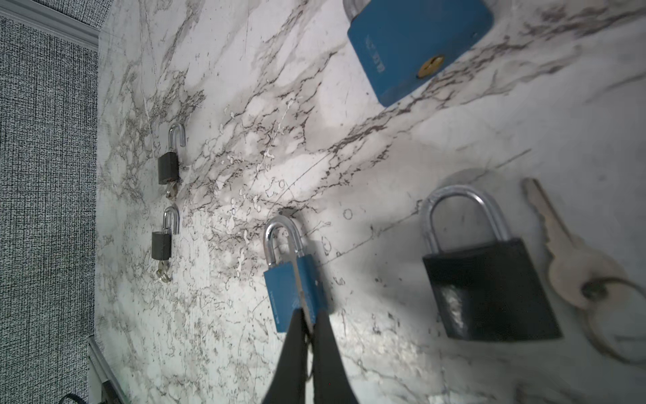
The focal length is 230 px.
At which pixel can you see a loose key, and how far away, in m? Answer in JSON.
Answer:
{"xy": [573, 266], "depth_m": 0.070}

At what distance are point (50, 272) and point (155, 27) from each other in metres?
0.61

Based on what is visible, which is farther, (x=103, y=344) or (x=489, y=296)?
(x=103, y=344)

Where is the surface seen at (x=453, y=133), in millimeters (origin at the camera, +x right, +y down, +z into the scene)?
(57, -23, 92)

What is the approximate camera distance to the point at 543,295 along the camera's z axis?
0.225 ft

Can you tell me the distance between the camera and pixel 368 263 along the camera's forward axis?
11.3 centimetres

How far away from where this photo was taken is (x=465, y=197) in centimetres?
8.9

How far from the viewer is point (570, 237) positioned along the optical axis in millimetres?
71

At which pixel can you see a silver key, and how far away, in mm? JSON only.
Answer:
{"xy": [299, 276], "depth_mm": 124}

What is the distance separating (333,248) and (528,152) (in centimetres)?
9.0

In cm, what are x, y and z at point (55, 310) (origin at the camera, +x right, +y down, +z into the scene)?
(-61.5, 26.2, 53.8)

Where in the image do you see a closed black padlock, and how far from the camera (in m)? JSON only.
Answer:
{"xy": [490, 290], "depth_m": 0.075}

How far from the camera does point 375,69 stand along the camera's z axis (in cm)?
9.8

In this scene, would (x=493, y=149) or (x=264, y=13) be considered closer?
(x=493, y=149)

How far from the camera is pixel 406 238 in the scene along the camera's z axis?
10.2 centimetres

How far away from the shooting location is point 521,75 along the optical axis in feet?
0.26

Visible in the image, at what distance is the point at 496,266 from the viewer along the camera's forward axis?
0.07 meters

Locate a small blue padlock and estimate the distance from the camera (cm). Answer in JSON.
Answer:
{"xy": [279, 297], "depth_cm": 13.2}

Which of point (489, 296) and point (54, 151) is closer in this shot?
point (489, 296)

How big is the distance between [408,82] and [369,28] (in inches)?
1.16

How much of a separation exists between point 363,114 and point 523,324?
9.8 cm
